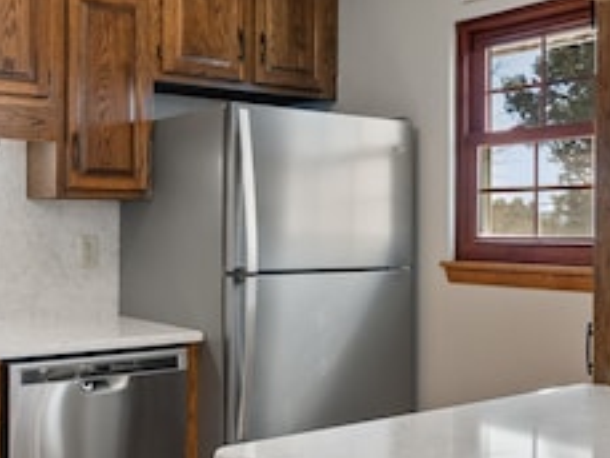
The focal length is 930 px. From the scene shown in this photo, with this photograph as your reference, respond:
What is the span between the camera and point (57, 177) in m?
3.04

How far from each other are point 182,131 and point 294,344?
2.63ft

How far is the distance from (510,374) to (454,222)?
57 cm

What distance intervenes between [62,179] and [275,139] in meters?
0.71

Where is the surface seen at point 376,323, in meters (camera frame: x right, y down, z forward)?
(0.25, 0.33, 3.29)

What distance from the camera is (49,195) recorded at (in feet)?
10.2

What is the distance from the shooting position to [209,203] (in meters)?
2.99

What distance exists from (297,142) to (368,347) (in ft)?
2.50

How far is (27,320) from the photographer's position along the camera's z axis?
3.20 meters

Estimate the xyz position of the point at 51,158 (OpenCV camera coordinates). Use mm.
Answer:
(-843, -234, 3055)

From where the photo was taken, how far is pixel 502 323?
3148mm

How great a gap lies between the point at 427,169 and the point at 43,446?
1640 millimetres

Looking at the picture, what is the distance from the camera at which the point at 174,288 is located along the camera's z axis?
3.17 meters

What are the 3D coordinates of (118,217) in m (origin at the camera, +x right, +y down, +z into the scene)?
(-0.70, -0.04, 3.46)

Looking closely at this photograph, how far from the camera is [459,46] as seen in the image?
336 cm

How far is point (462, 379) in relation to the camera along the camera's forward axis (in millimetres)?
3267

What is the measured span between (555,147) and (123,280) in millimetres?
1590

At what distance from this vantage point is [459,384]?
3279 mm
